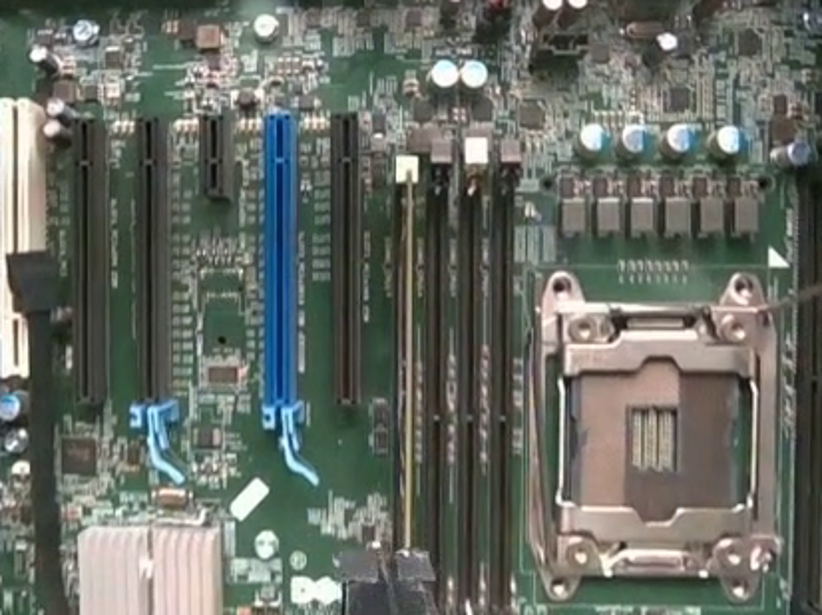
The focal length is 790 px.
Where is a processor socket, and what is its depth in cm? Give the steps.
Location: (657, 393)
Edges: (655, 305), (655, 576)
Size in the image = 576 − 305 = 271 px
Actual size ≈ 8.4 cm
Depth = focal length × actual size ÷ size in the image = 790 × 8.4 ÷ 271 = 24.5 cm
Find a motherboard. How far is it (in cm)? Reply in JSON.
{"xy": [436, 261], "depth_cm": 24.7}
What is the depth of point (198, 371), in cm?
25.4
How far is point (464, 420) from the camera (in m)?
0.25
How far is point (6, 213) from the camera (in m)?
0.24
